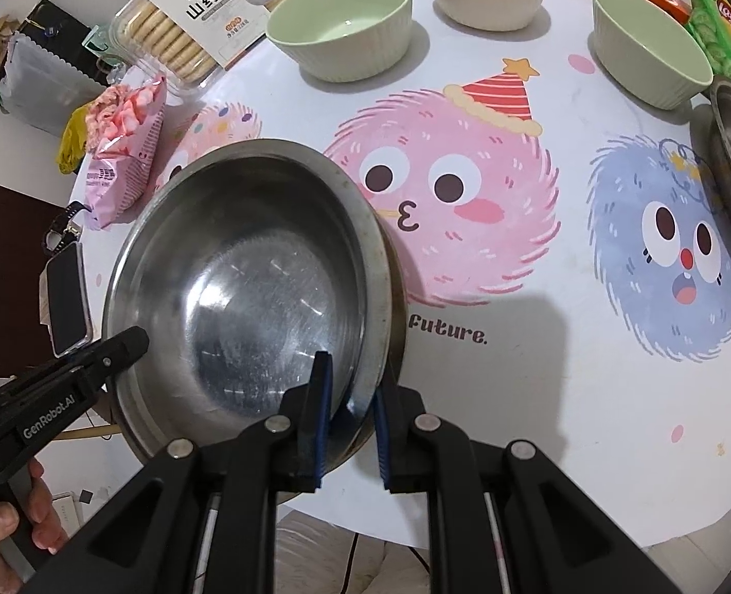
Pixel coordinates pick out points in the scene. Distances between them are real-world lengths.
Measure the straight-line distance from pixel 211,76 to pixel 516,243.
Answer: I'd say 35.5 cm.
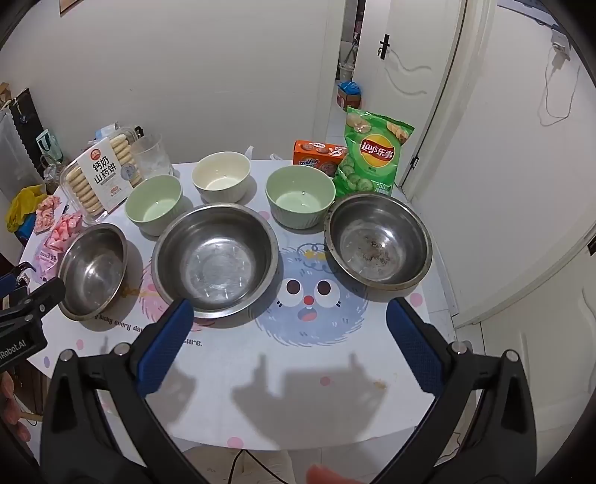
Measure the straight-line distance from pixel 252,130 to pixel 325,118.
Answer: I'd say 35.9 cm.
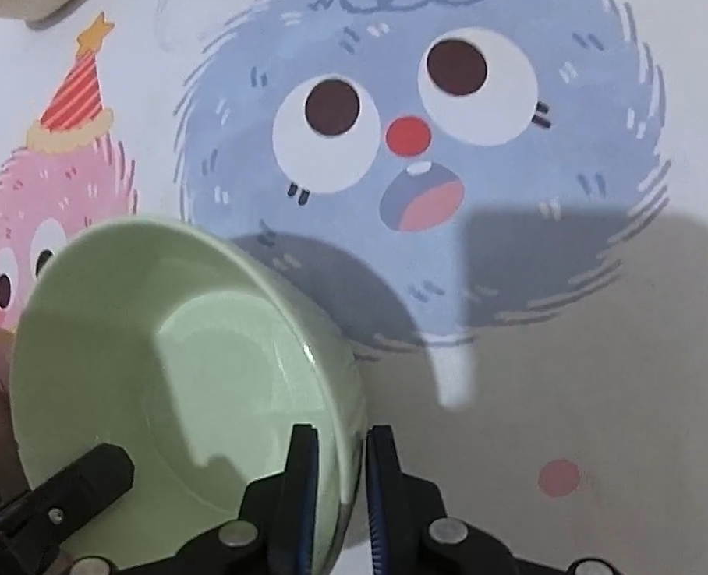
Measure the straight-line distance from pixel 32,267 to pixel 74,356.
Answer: I'd say 10.7 cm.
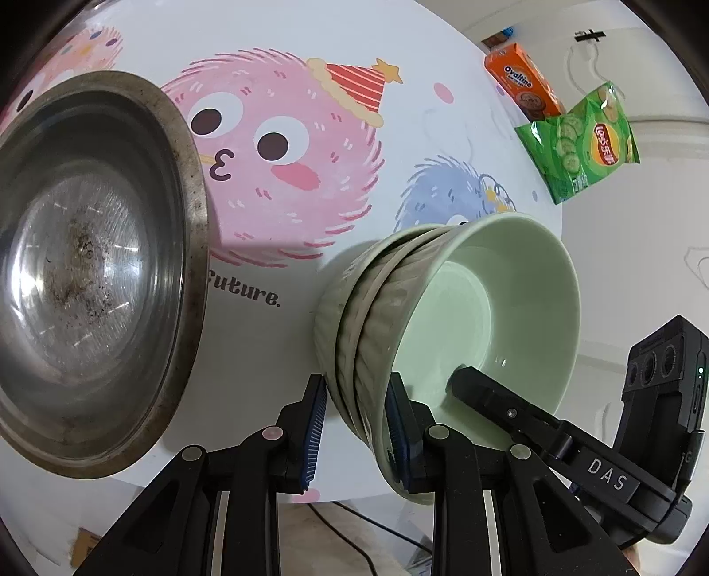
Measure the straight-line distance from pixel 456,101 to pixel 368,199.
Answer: I'd say 16.4 cm.
